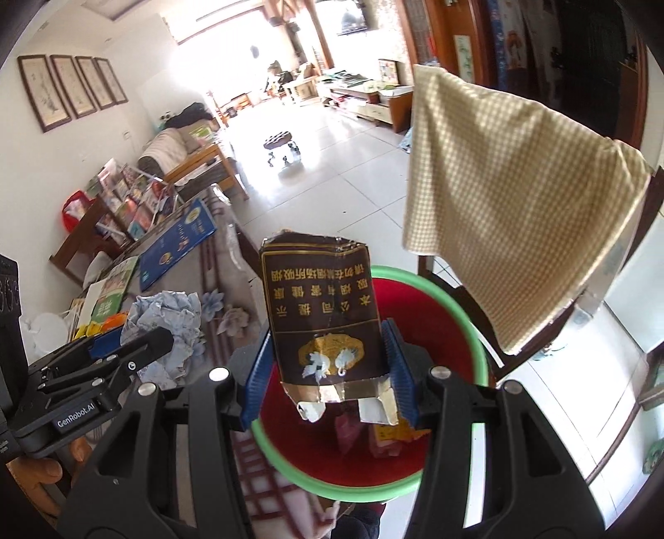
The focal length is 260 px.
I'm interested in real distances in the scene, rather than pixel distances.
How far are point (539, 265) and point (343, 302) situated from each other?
34.2cm

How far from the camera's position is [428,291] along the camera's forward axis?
255mm

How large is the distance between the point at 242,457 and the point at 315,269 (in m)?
0.277

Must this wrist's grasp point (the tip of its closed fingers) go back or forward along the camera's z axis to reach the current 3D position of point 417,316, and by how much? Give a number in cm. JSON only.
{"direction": "forward", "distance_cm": 16.0}

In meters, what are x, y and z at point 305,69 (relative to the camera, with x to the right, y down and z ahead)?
(-0.435, -3.345, 3.551)

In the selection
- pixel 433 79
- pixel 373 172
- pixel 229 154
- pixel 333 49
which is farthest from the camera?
pixel 333 49

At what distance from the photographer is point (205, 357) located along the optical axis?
1.106 feet

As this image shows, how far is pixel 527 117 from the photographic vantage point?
215mm

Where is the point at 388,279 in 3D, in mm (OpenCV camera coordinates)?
(65, 21, 280)

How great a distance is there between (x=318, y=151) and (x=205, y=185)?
1126 millimetres

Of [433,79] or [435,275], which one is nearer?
[433,79]

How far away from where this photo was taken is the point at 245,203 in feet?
6.888

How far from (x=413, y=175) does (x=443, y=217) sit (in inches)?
4.02

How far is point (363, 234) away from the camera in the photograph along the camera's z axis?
57.33 inches

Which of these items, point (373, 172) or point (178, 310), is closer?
point (178, 310)

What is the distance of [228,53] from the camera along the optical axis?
11.292 ft

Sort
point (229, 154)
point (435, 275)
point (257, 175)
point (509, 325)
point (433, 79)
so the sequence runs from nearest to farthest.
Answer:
point (433, 79)
point (509, 325)
point (435, 275)
point (229, 154)
point (257, 175)

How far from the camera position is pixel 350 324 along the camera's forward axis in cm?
10.4

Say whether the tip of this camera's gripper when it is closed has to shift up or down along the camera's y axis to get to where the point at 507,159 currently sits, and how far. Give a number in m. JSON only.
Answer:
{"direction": "up", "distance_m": 0.176}

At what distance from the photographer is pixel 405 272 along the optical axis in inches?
10.72

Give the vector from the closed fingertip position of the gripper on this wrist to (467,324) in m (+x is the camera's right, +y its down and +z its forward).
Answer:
(0.133, 0.027, 0.090)

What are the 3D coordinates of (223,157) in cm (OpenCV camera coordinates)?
(-85.8, -82.9, 182.3)

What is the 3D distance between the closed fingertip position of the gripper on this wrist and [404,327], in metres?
0.216

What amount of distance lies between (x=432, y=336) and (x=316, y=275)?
23.5 cm

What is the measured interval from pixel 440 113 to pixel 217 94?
5408 millimetres

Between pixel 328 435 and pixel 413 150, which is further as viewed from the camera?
pixel 413 150

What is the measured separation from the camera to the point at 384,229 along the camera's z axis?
142.9cm
